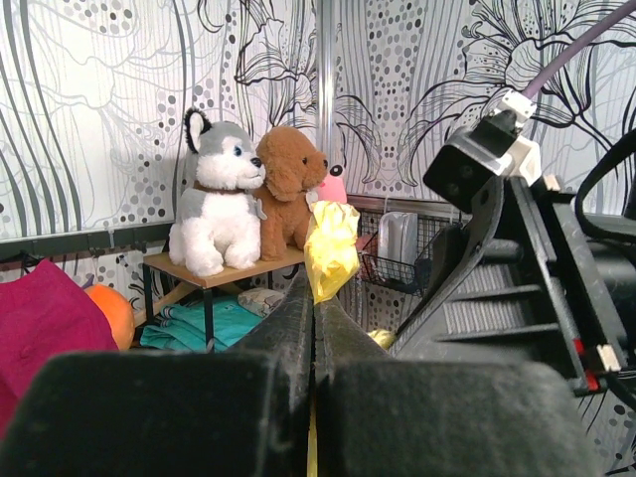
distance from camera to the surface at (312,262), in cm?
11.8 centimeters

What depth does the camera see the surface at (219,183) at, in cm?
56.1 centimeters

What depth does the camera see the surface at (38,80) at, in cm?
55.2 centimeters

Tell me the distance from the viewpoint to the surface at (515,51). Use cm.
64.2 centimeters

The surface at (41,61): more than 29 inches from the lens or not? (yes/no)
no

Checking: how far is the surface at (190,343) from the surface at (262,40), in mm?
621 millimeters

